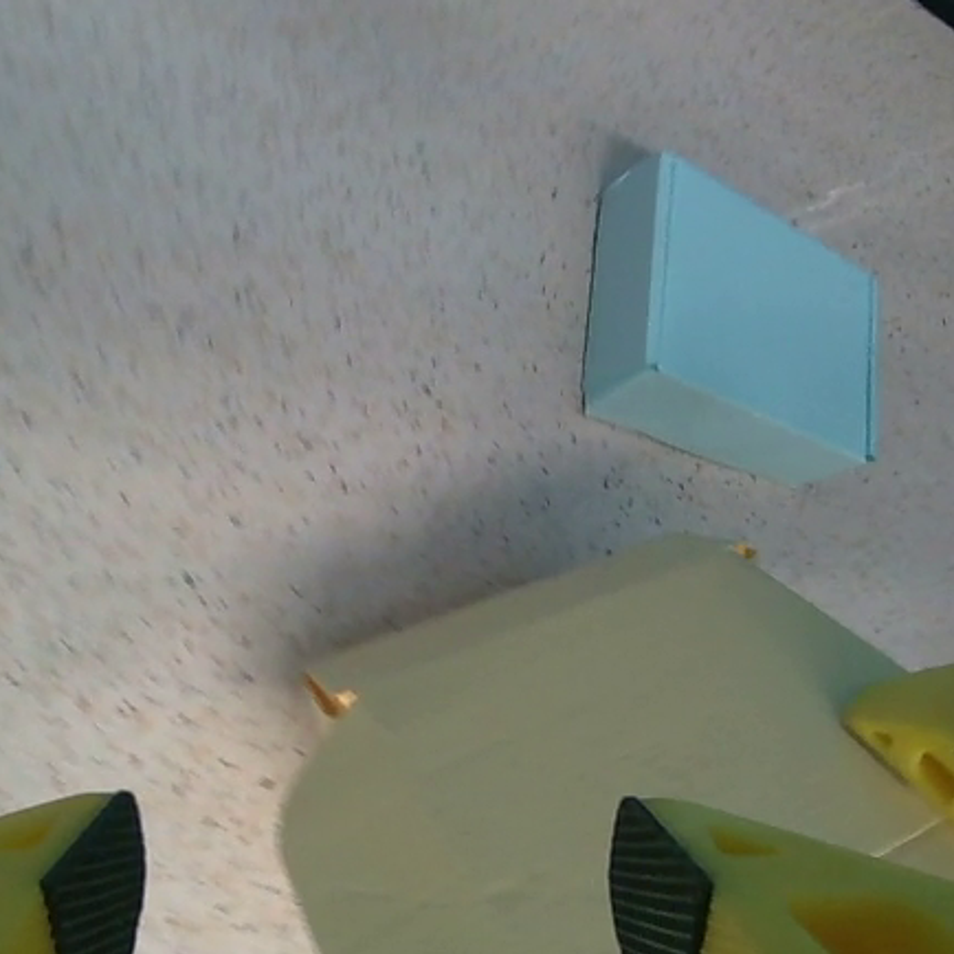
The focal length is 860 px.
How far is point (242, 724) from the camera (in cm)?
29.1
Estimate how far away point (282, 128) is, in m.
0.33
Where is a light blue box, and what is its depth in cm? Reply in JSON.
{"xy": [739, 322], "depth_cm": 37.5}
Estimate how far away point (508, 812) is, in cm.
21.3
